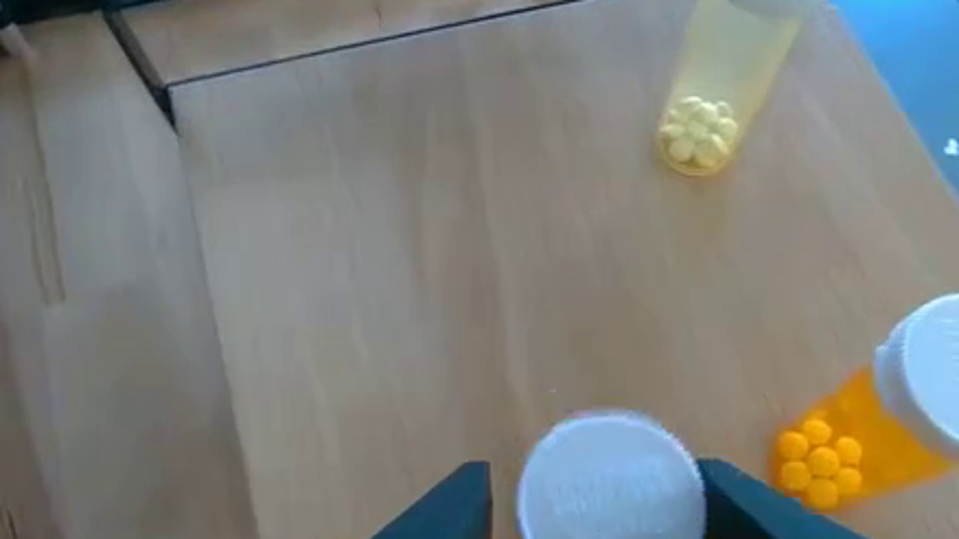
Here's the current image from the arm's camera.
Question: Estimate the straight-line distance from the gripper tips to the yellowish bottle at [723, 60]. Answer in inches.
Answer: 4.1 in

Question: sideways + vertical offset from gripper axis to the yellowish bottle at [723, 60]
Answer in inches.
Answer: right: 1.2 in / up: 2.5 in

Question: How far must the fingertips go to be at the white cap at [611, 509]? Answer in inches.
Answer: 0.5 in

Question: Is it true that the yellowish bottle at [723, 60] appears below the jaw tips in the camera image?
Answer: no

